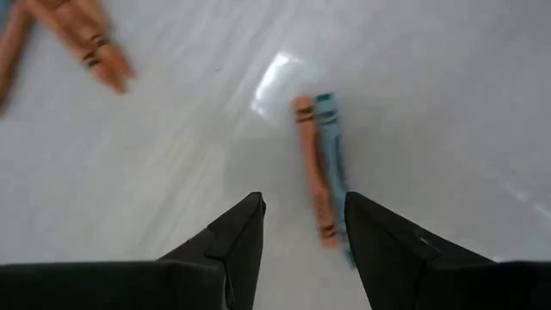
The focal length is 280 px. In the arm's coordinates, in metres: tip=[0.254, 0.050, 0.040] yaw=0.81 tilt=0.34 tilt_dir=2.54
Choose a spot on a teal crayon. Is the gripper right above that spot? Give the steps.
Teal crayon: pixel (331, 154)
Where the gripper would land: (302, 195)
Error right in the picture: about 0.014 m
Error up in the picture: about 0.020 m
Picture right, in the arm's axes = (cos(yaw), sin(yaw)) = (cos(0.81), sin(0.81)) = (0.689, 0.724)
Picture up, in the arm's axes = (-sin(yaw), cos(yaw)) = (-0.724, 0.689)
Move = error right * picture right + error up * picture up = 0.014 * (0.689, 0.724) + 0.020 * (-0.724, 0.689) = (-0.005, 0.024) m
New position = tip + move = (0.254, 0.050) + (-0.005, 0.024) = (0.249, 0.074) m
Length of the move = sqrt((-0.005)^2 + 0.024^2) = 0.025 m
Lined up (within 0.02 m)? 0.025 >= 0.02, so no
